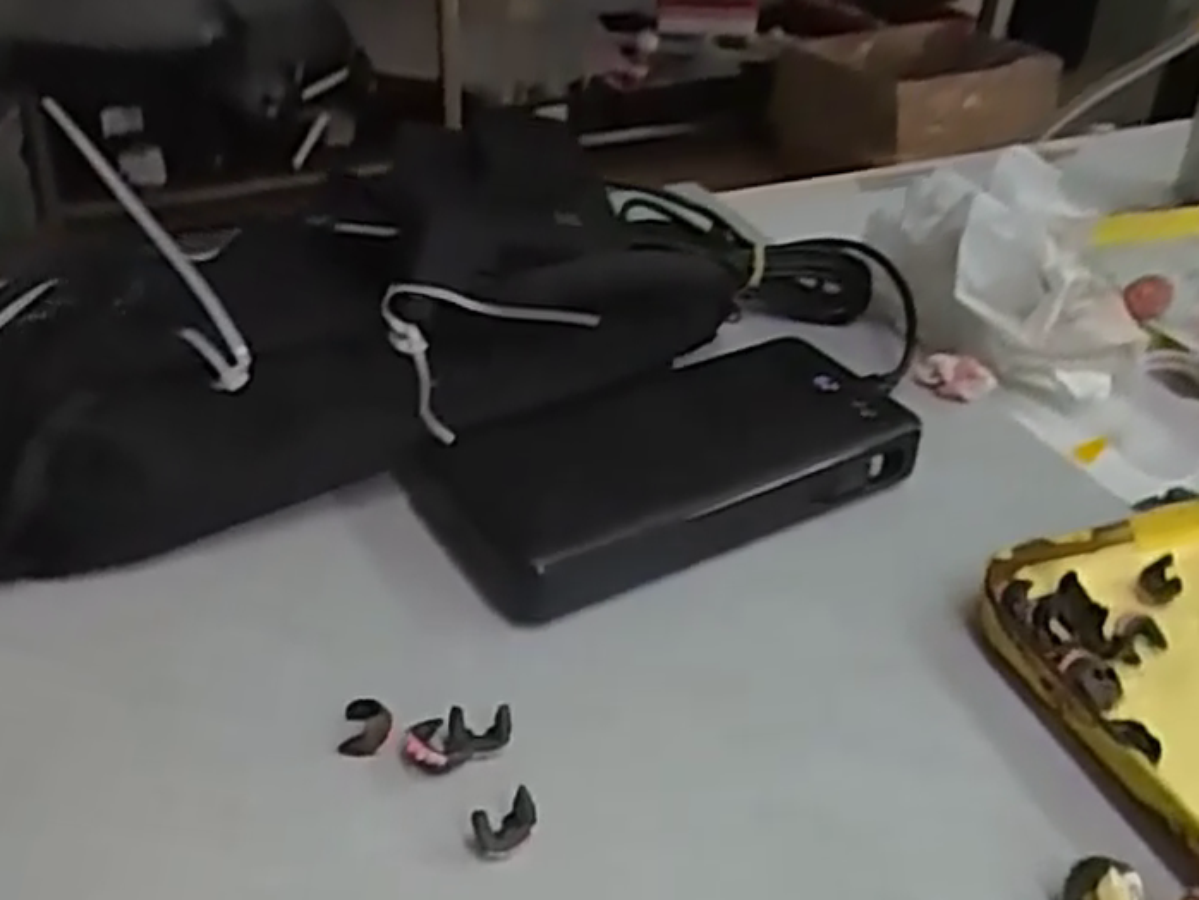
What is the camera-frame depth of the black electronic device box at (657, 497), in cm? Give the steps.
Edges: (444, 547), (906, 408)
True span across the line of sight ≈ 15.8 cm
Span in pixels = √((906 − 444)² + (547 − 408)²) = 482 px
Focal length ≈ 1150 px
Depth = focal length × true span ÷ span in pixels = 1150 × 15.8 ÷ 482 = 37.7 cm
